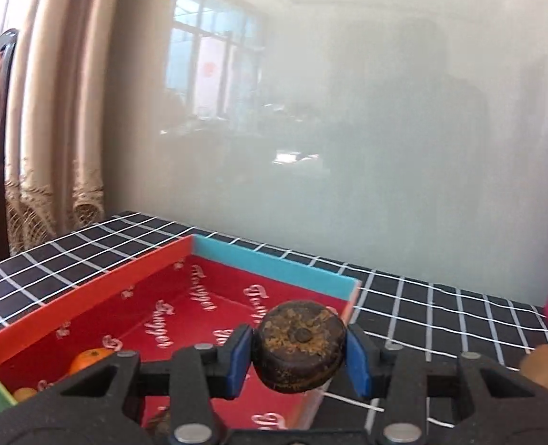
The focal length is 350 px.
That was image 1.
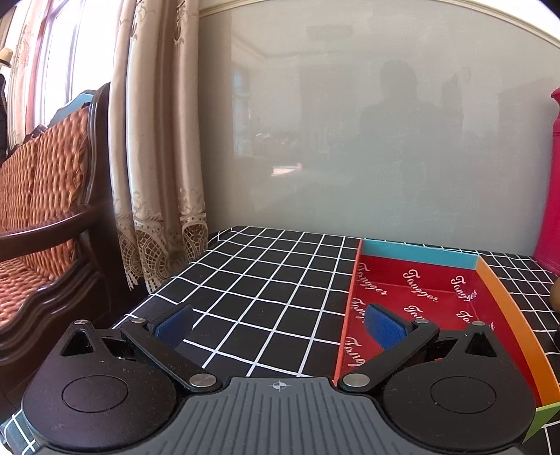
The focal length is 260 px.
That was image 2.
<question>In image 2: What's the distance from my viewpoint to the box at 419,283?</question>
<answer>300mm.</answer>
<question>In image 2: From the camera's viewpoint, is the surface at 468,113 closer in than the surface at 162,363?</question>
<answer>No.</answer>
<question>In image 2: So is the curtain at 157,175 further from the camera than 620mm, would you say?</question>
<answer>No.</answer>
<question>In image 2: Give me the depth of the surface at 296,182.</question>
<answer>527mm.</answer>
